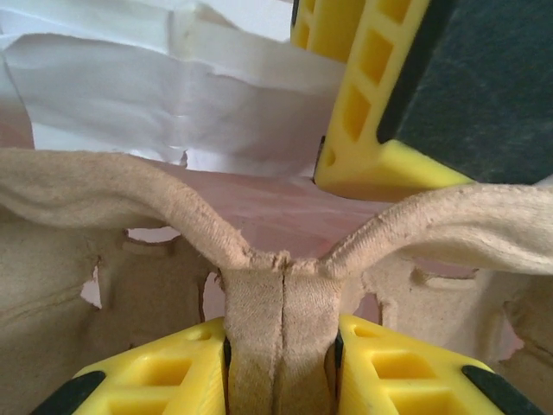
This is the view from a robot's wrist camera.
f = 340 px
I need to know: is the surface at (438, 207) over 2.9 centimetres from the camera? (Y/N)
Y
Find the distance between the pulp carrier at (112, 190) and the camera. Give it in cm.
Estimated at 7 centimetres.
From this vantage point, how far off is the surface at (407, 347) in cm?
The surface at (407, 347) sits about 7 centimetres away.
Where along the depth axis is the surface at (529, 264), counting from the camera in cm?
8 centimetres or so.
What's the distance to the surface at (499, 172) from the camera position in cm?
It's 7 centimetres away.
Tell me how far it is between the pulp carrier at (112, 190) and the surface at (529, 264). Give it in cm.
Looks like 10 centimetres.
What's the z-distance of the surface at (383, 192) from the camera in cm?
Maybe 8 centimetres.
